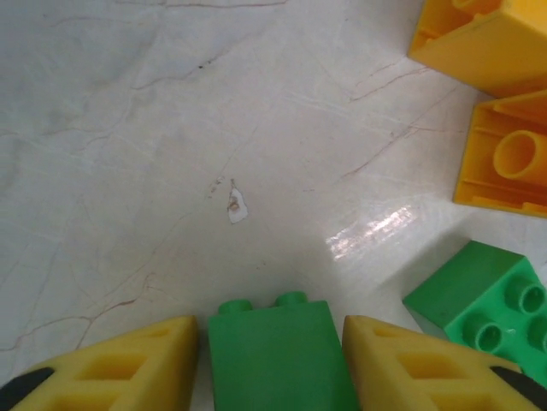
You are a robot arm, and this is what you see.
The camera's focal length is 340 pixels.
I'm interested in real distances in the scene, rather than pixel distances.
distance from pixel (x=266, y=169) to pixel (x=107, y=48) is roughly 2 inches
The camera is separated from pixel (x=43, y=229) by 3 inches.
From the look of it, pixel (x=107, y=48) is 3 inches from the camera.
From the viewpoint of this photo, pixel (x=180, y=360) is 3 inches away.
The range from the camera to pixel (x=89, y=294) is 3 inches.
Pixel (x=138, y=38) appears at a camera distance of 3 inches.
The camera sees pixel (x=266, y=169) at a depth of 4 inches.
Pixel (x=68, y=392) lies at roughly 2 inches from the camera.
